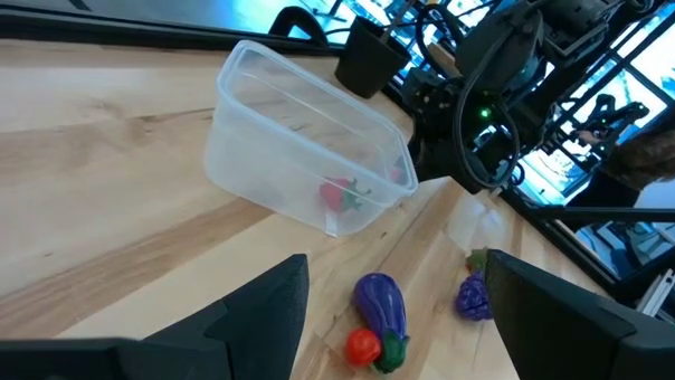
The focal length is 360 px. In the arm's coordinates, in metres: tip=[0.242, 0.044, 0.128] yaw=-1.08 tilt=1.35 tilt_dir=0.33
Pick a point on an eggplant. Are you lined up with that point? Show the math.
Eggplant: at (381, 306)
Going straight down, the gripper lands: below the picture
Offset right in the picture ≈ 0.087 m
Offset up in the picture ≈ 0.099 m
Picture right, in the arm's axes = (cos(yaw), sin(yaw)) = (cos(-1.08), sin(-1.08)) = (0.471, -0.882)
Picture up, in the arm's axes = (-sin(yaw), cos(yaw)) = (0.882, 0.471)
Move = offset right · picture right + offset up · picture up = 0.087 · (0.471, -0.882) + 0.099 · (0.882, 0.471) = (0.128, -0.030) m
Goal = tip + move = (0.242, 0.044) + (0.128, -0.030) = (0.370, 0.014) m
Distance to move = √(0.128² + (-0.030)²) = 0.131 m
Lined up (within 0.02 m)? 0.131 ≥ 0.02, so no
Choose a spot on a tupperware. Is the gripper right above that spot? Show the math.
Tupperware: at (307, 157)
Going straight down, the gripper lands: below the picture
Offset right in the picture ≈ -0.015 m
Offset up in the picture ≈ 0.150 m
Picture right, in the arm's axes = (cos(yaw), sin(yaw)) = (cos(-1.08), sin(-1.08)) = (0.471, -0.882)
Picture up, in the arm's axes = (-sin(yaw), cos(yaw)) = (0.882, 0.471)
Move = offset right · picture right + offset up · picture up = -0.015 · (0.471, -0.882) + 0.150 · (0.882, 0.471) = (0.125, 0.084) m
Goal = tip + move = (0.242, 0.044) + (0.125, 0.084) = (0.367, 0.128) m
Distance to move = √(0.125² + 0.084²) = 0.151 m
Lined up (within 0.02 m)? 0.151 ≥ 0.02, so no
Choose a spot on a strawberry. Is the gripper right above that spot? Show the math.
Strawberry: at (340, 195)
Going straight down, the gripper lands: below the picture
Offset right in the picture ≈ 0.026 m
Offset up in the picture ≈ 0.161 m
Picture right, in the arm's axes = (cos(yaw), sin(yaw)) = (cos(-1.08), sin(-1.08)) = (0.471, -0.882)
Picture up, in the arm's axes = (-sin(yaw), cos(yaw)) = (0.882, 0.471)
Move = offset right · picture right + offset up · picture up = 0.026 · (0.471, -0.882) + 0.161 · (0.882, 0.471) = (0.154, 0.053) m
Goal = tip + move = (0.242, 0.044) + (0.154, 0.053) = (0.396, 0.097) m
Distance to move = √(0.154² + 0.053²) = 0.163 m
Lined up (within 0.02 m)? 0.163 ≥ 0.02, so no
